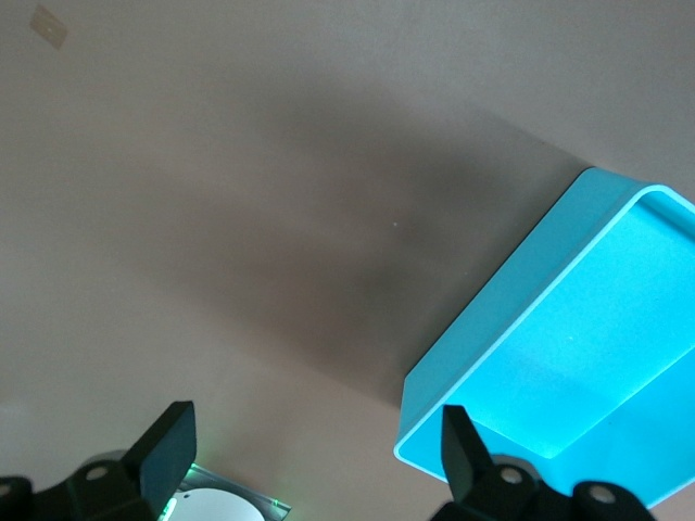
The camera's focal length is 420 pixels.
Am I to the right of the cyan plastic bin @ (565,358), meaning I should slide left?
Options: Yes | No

No

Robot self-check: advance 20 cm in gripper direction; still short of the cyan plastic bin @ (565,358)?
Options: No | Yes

Yes

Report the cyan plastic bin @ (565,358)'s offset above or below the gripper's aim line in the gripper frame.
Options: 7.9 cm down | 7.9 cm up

7.9 cm down

